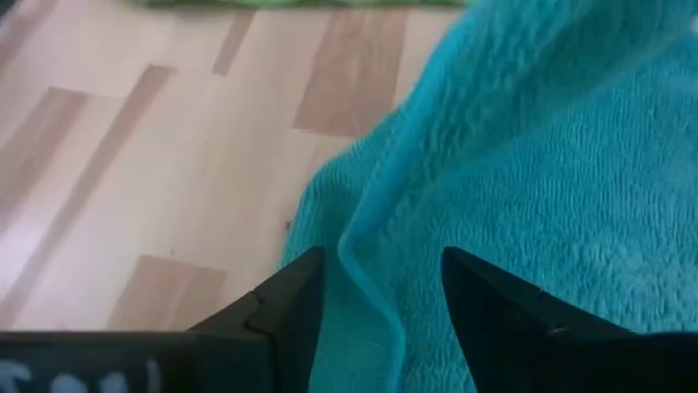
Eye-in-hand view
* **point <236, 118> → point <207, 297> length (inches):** 3
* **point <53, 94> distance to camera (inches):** 7
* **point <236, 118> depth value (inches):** 7
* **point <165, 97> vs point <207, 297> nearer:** point <207, 297>
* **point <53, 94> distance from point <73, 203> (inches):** 3
